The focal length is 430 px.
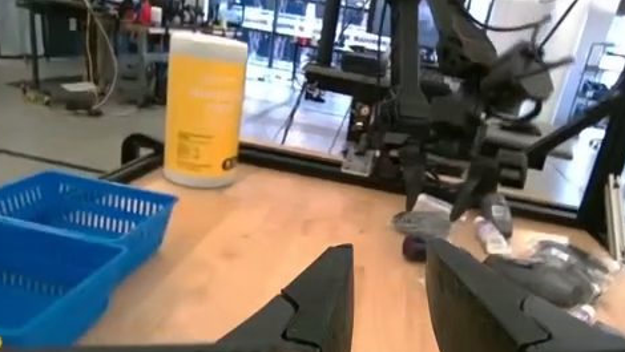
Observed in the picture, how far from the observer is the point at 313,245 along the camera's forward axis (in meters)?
0.526

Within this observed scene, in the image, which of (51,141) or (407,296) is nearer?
(407,296)

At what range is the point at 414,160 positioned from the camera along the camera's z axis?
1.766 feet

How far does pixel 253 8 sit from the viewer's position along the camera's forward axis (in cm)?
479.1

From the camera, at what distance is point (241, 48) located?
0.612 m

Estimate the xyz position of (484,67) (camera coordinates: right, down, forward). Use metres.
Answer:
(0.220, -0.139, 0.534)

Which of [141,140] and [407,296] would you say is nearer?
[407,296]

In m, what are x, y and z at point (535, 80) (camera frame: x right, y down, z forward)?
(0.260, -0.112, 0.482)

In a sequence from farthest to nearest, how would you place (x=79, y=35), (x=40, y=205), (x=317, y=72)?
(x=79, y=35)
(x=317, y=72)
(x=40, y=205)

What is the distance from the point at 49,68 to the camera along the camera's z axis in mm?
4660

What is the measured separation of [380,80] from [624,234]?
707mm

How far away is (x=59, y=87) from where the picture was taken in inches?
170.01

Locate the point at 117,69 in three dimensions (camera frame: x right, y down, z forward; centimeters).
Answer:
(-194.3, -106.9, 447.8)

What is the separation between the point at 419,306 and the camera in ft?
1.407

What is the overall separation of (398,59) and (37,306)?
1.921 feet

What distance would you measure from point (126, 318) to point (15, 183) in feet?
0.611

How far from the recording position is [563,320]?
0.204 ft

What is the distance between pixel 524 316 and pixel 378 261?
451 millimetres

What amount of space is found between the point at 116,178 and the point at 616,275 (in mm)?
687

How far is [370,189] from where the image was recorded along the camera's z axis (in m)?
0.750

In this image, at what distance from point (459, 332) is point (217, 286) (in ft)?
1.209

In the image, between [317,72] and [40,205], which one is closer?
[40,205]

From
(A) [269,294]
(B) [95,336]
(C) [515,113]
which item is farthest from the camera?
(C) [515,113]
